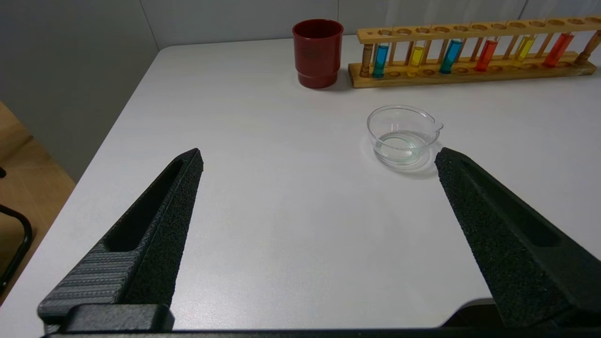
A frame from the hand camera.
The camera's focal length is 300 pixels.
- Tell me if the dark red cup located at (317, 53) would slide into a 2.1 inches opening without touching the sides.
A: Yes
B: No
- B
- Along whichever side is longest, how long is the dark red cup located at (317, 53)?
A: 9 inches
B: 35 inches
C: 5 inches
D: 18 inches
- C
- Checking: how far is the dark red cup located at (317, 53) from my camera right now?
A: 12 inches
B: 8 inches
C: 28 inches
D: 18 inches
- D
